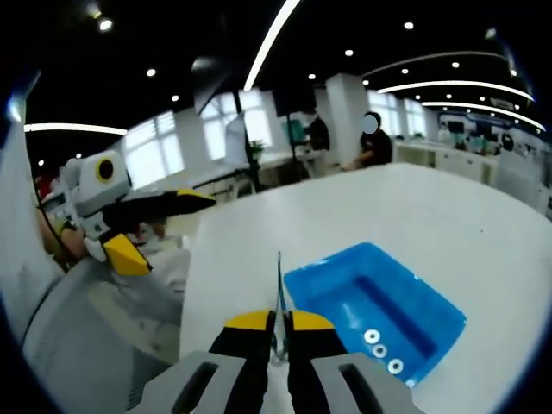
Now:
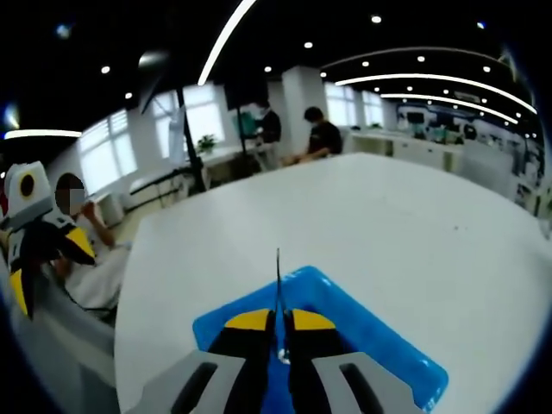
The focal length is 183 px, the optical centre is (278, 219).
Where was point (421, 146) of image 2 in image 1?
[461, 157]
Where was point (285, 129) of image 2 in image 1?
[332, 137]
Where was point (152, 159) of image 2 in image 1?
[200, 160]
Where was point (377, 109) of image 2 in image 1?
[419, 118]
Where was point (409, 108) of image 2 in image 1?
[449, 116]
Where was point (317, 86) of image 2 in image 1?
[360, 94]
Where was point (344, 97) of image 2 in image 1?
[387, 106]
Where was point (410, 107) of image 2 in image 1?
[451, 116]
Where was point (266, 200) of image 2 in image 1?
[322, 200]
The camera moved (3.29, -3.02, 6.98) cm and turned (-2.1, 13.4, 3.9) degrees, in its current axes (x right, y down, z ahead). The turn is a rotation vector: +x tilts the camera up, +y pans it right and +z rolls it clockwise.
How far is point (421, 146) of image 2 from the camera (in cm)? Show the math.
In image 1: (461, 157)
Lens distortion: too large to triangulate
Depth by eye ~ 167.3 cm
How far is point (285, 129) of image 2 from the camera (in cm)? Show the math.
In image 1: (332, 137)
Lens distortion: too large to triangulate
Depth by eye ~ 402.9 cm
